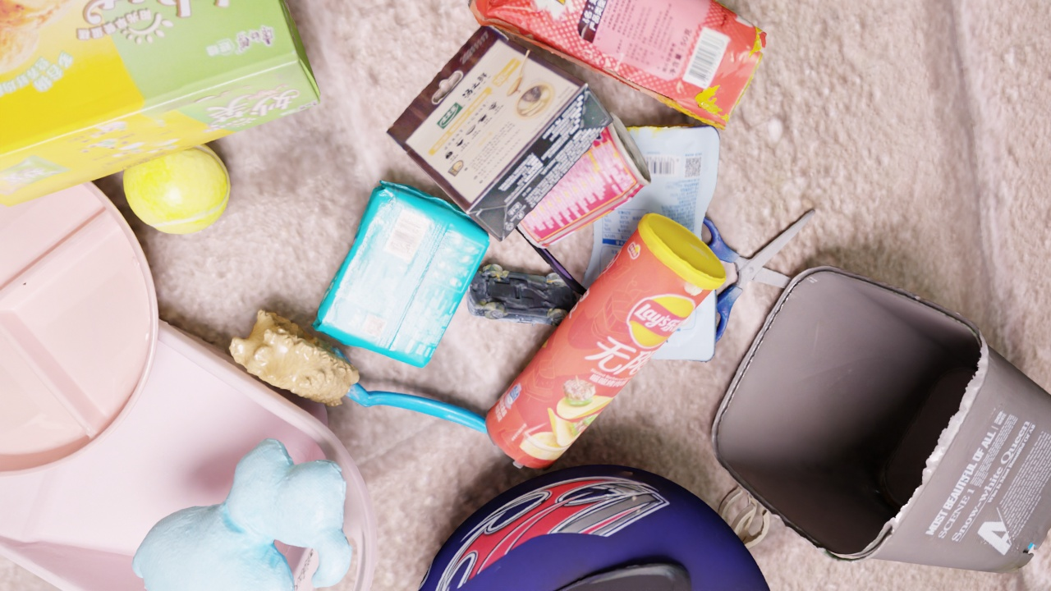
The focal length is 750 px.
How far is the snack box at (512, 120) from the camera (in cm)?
52.8
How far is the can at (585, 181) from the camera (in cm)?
54.9
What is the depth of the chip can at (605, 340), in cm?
56.3
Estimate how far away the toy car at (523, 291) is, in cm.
59.4
